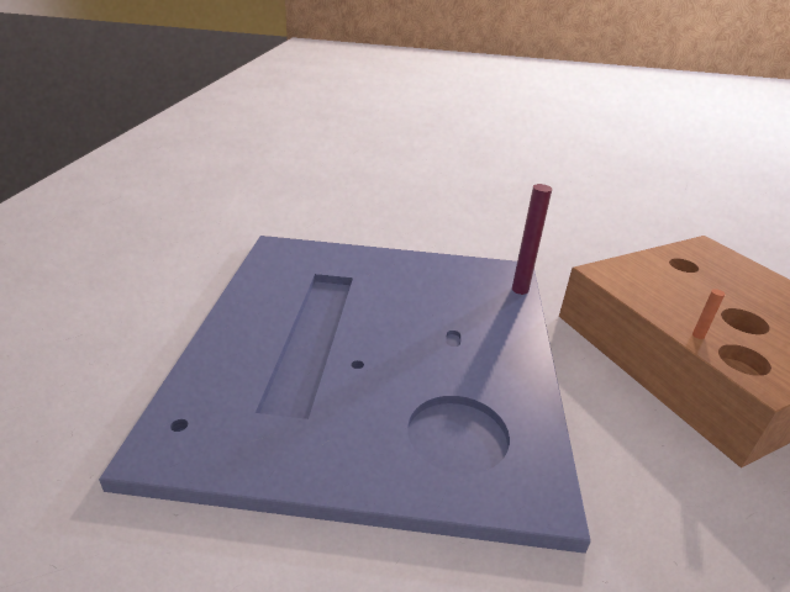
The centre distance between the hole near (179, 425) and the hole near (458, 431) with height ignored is 12 centimeters.
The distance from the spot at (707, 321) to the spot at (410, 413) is 15 centimeters.
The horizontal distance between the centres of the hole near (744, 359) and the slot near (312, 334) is 21 centimeters.
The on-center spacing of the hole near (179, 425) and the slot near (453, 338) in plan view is 15 centimeters.
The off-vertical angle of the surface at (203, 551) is 90°.
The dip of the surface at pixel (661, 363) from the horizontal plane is 90°.
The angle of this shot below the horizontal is 34°.
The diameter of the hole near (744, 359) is 2 centimeters.
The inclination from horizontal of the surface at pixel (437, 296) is 0°.
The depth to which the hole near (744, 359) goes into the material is 1 centimeter.
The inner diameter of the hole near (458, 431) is 5 centimeters.
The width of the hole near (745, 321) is 2 centimeters.
